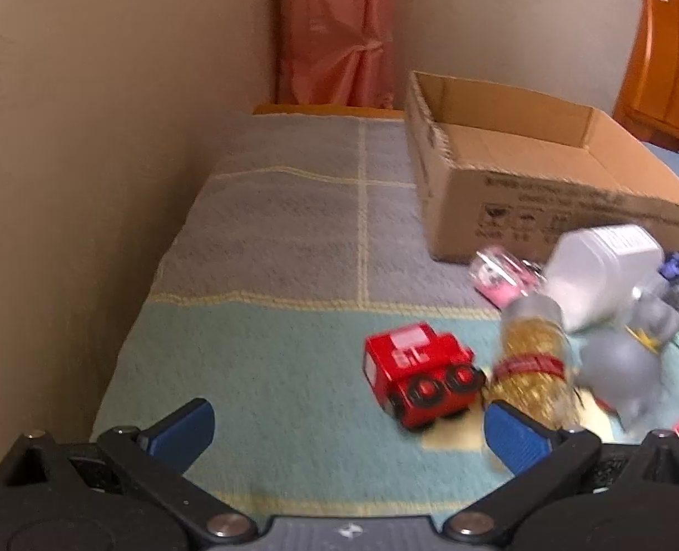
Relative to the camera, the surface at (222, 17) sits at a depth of 449 mm.
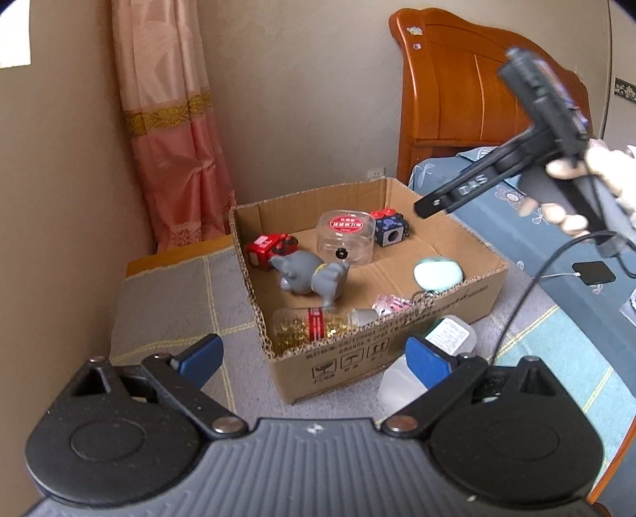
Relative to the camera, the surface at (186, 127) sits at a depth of 572 mm.
